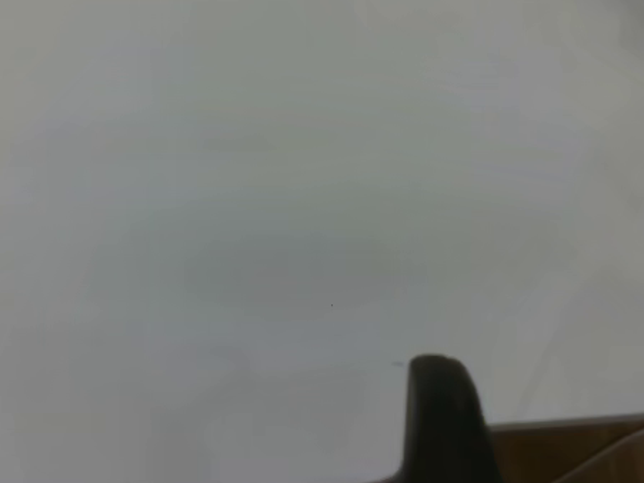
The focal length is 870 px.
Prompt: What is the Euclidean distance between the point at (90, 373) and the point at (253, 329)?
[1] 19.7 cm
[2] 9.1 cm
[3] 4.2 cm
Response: [2]

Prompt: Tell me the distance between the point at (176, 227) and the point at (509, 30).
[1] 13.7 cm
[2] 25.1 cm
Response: [2]

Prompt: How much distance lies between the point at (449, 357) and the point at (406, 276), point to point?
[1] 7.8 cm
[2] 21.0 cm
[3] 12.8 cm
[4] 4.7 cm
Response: [1]

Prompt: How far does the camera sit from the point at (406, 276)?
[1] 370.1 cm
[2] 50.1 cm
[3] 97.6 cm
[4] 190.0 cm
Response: [2]

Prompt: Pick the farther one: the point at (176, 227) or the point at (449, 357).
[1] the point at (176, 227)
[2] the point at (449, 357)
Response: [1]

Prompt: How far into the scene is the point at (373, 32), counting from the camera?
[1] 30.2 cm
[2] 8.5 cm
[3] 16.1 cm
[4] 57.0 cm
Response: [4]

